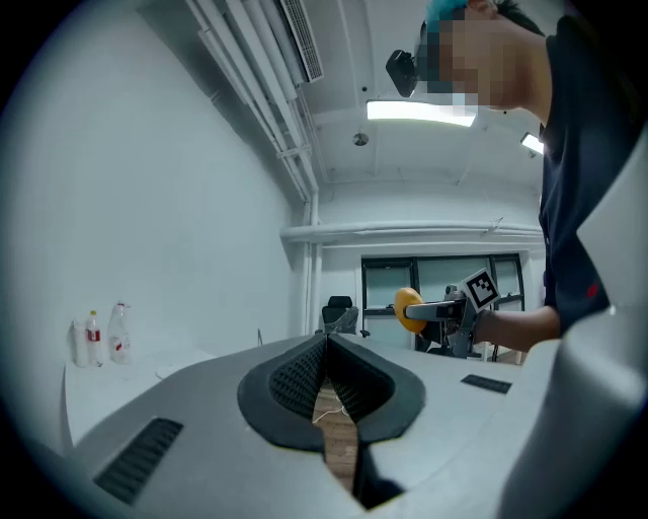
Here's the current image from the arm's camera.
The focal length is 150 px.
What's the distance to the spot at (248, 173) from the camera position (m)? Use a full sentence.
The distance between the lens and the spot at (248, 173) is 1.461 meters.
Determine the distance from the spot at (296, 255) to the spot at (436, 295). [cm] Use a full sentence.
The vector from the spot at (296, 255) to the spot at (436, 295) has a length of 254.2 centimeters.
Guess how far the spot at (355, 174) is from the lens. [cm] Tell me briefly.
The spot at (355, 174) is at a depth of 261.4 centimeters.
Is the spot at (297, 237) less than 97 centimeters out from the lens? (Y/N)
N
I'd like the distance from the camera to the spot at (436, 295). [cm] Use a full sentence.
The z-distance from the camera to the spot at (436, 295) is 226.6 centimeters.
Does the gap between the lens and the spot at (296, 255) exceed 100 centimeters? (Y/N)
Y
